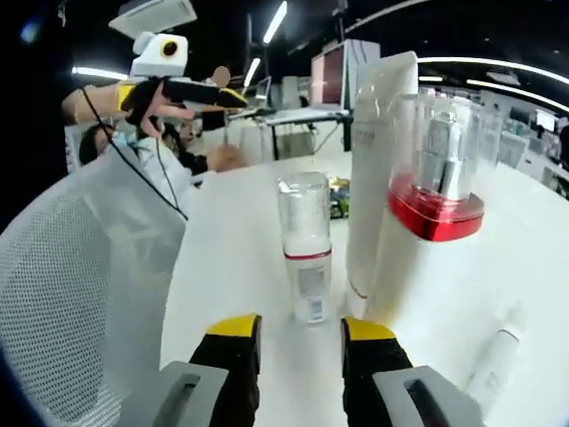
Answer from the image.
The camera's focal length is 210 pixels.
### i need the depth for the small bottle at (308, 262)
Roughly is fine.
That's 12 cm.

### Camera-to-red-banded bottle at (435, 180) range? Roughly is fine.
The depth is 6 cm.

### What's the range from the camera to the spot at (328, 93)? Roughly is fine.
Looks like 68 cm.

### How far is the spot at (187, 99) from where the picture was taken? Roughly is fine.
That's 25 cm.

### So which is further, the spot at (230, 199) or the spot at (172, 359)?
The spot at (230, 199), I'd say.

### Find the distance between the spot at (359, 196) and the camera. Roughly is fine.
12 cm or so.

### How far does the camera sit from the spot at (353, 309)? Roughly is fine.
It's about 16 cm away.

### Depth of the spot at (389, 206) from the viewer? Roughly is fine.
8 cm, roughly.

